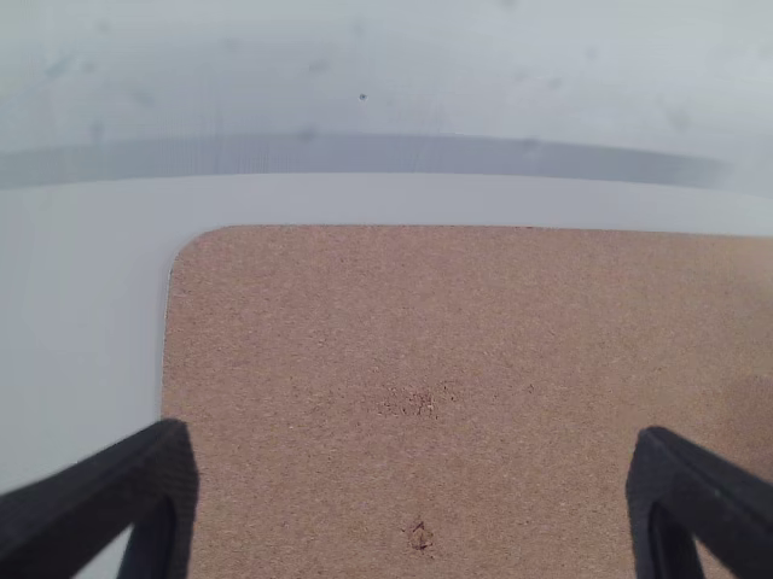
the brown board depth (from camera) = 32.6 cm
